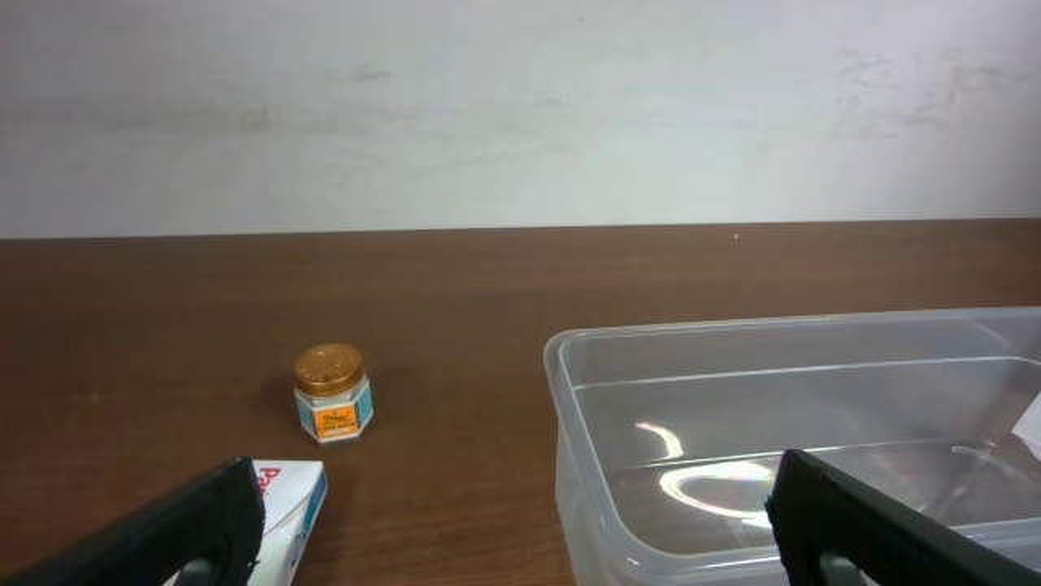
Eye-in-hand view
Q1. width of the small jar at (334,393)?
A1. 0.041 m.

